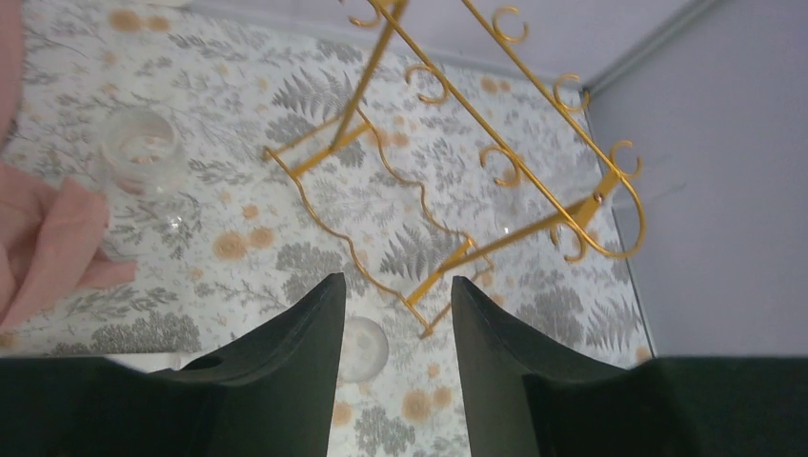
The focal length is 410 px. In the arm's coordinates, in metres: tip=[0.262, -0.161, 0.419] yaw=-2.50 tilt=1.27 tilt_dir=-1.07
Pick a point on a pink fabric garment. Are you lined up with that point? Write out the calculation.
Pink fabric garment: at (54, 262)
Spot straight below the gripper: (272, 358)
Error right in the picture ~ -0.206 m
Error up in the picture ~ 0.067 m
Picture right, in the arm's axes = (cos(yaw), sin(yaw)) = (cos(-2.50), sin(-2.50)) = (-0.801, -0.598)
Picture up, in the arm's axes = (-sin(yaw), cos(yaw)) = (0.598, -0.801)
Move = error right * picture right + error up * picture up = -0.206 * (-0.801, -0.598) + 0.067 * (0.598, -0.801) = (0.205, 0.070) m
New position = tip + move = (0.262, -0.161) + (0.205, 0.070) = (0.467, -0.091) m
Distance to move = sqrt(0.205**2 + 0.070**2) = 0.217 m
Lined up (within 0.02 m)? 0.217 >= 0.02, so no
